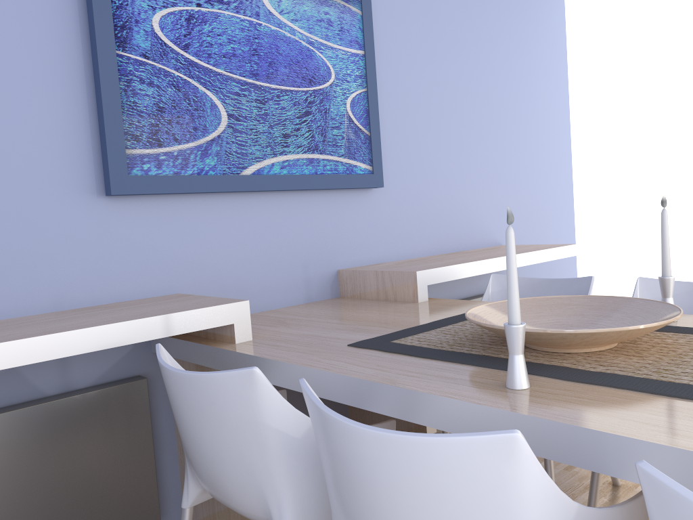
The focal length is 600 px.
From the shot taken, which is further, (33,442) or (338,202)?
(338,202)

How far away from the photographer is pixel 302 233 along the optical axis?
2.53 metres

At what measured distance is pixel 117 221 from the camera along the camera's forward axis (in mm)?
2003

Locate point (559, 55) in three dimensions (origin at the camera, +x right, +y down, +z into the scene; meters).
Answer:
(1.41, -1.35, 3.96)

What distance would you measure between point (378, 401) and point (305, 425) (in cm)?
16

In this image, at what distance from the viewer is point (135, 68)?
77.7 inches

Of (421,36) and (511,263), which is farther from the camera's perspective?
(421,36)

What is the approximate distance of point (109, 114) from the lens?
1914 mm

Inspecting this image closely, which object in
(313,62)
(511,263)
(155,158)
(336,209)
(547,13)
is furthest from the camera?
(547,13)

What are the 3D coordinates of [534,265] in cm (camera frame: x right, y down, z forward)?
(118, 3, 376)

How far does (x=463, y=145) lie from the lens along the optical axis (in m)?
3.27

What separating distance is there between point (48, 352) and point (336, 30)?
177 centimetres

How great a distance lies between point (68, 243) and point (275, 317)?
75 cm

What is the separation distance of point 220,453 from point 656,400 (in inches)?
33.1

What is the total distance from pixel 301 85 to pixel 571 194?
94.0 inches

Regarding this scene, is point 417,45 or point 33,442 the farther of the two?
point 417,45

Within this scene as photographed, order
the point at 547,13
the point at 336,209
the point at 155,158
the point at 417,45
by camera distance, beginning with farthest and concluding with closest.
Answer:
1. the point at 547,13
2. the point at 417,45
3. the point at 336,209
4. the point at 155,158

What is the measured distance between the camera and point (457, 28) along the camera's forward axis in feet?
10.6

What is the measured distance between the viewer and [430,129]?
10.1ft

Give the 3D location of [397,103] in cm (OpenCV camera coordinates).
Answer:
(25, -76, 292)

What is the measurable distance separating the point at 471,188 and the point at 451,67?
0.66 meters

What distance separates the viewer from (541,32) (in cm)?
381

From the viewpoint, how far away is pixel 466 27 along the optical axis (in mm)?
3287
